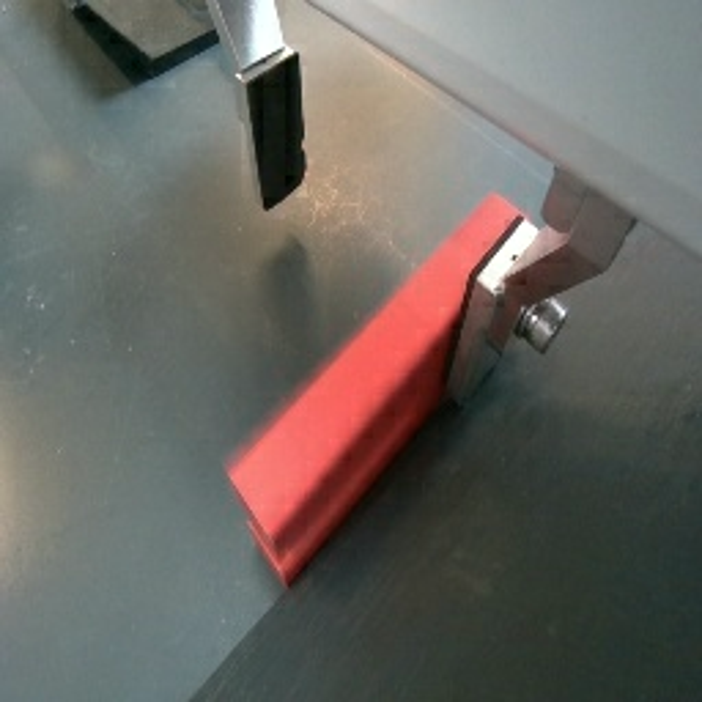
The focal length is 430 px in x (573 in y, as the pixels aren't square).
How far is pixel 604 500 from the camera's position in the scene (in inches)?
2.94

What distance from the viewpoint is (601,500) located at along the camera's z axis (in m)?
0.075

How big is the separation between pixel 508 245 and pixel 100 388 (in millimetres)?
135

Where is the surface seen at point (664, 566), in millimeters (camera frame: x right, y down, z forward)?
(46, 23, 61)

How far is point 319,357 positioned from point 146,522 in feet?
0.220

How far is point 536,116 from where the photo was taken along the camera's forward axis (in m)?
0.065

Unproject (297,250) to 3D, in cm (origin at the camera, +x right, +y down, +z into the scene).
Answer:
(-1.9, -3.1, 17.5)

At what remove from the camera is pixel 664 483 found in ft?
0.230

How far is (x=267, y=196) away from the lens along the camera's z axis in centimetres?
17.4

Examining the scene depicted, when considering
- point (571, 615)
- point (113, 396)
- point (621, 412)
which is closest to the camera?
point (571, 615)

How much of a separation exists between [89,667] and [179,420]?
0.056 m

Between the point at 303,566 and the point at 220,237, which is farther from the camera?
the point at 220,237

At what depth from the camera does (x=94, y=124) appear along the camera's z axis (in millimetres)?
210

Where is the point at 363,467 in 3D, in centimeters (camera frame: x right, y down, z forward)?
(0.5, 2.4, 11.6)

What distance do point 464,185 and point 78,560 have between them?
0.181 meters

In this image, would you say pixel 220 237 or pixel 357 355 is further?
pixel 220 237

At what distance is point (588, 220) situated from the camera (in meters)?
0.082

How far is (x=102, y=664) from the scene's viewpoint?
110mm

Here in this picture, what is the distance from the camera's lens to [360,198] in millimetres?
189

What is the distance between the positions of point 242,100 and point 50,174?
10.7 cm

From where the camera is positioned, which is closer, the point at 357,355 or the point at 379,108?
the point at 357,355

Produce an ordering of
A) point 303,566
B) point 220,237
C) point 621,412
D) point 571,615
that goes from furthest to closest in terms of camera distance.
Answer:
point 220,237 > point 303,566 > point 621,412 > point 571,615
